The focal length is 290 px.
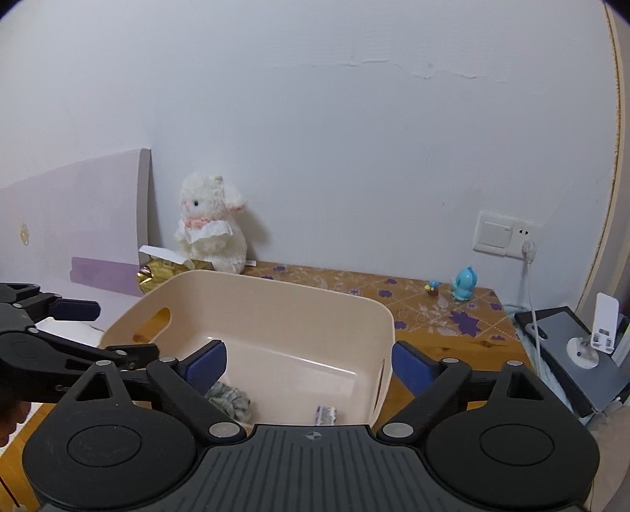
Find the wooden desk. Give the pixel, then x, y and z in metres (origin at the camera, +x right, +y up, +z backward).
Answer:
(453,347), at (0.222, -0.112, -0.424)

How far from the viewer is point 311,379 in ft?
1.197

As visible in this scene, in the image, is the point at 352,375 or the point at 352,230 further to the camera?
the point at 352,230

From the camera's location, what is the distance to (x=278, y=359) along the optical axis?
394mm

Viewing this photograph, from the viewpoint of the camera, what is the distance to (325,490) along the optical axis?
4.1cm

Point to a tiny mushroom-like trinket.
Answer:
(433,288)

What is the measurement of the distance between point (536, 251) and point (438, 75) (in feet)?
1.423

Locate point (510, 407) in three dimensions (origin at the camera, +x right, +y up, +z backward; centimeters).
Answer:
(5.0, -3.3, -5.7)

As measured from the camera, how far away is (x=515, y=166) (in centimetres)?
46.7

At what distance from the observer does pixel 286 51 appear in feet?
1.484

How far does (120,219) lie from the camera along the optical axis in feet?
2.006

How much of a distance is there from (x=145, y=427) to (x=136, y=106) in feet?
2.582

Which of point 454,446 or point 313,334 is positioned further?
point 313,334

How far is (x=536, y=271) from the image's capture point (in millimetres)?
553

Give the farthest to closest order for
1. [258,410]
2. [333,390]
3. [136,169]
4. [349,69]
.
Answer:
1. [136,169]
2. [349,69]
3. [333,390]
4. [258,410]

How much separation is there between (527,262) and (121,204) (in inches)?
38.03

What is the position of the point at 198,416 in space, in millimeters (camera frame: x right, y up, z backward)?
(-28, -33, -61)

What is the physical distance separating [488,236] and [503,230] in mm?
39

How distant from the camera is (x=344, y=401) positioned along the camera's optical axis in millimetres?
333
